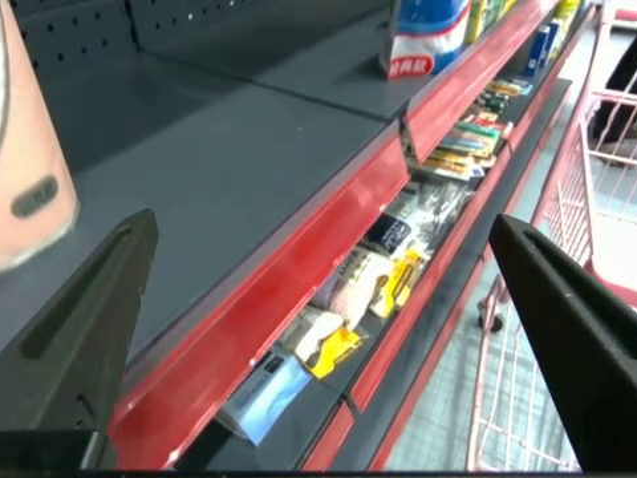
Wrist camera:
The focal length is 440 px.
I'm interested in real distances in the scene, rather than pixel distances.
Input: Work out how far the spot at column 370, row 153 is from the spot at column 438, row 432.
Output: ~94.6 cm
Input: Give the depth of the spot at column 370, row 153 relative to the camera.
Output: ~30.5 cm
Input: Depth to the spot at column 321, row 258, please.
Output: ~26.3 cm
